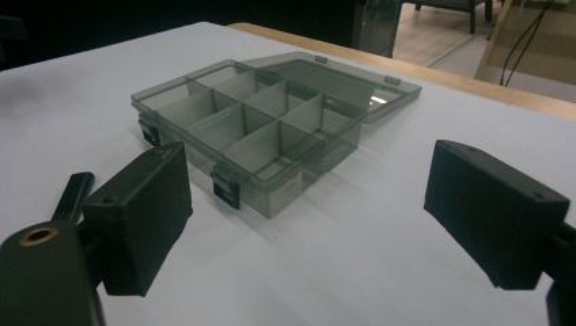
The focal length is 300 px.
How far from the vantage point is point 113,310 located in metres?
0.174

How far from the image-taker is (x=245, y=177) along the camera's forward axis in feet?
0.676

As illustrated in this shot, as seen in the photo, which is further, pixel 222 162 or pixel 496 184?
pixel 222 162

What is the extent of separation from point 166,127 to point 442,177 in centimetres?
23.2

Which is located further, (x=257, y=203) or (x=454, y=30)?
(x=454, y=30)

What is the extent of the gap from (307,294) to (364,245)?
0.178 ft

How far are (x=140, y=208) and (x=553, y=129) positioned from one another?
0.398 m

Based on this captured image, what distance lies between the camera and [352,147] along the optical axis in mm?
281

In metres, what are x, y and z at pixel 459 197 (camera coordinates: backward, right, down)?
(-0.089, 0.052, 0.010)

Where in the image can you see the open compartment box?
(261, 128)

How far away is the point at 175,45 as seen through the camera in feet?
1.767

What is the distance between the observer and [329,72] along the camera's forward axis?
0.408 metres

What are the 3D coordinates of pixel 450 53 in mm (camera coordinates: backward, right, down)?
(-2318, 1295, -873)

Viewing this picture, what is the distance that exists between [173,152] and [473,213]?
0.090m

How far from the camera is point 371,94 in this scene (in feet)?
1.203

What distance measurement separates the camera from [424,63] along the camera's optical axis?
85.65 inches

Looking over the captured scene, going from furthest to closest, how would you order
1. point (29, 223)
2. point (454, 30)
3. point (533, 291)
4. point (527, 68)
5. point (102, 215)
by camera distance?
point (454, 30) > point (527, 68) > point (29, 223) > point (533, 291) > point (102, 215)

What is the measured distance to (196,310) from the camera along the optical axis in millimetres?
173
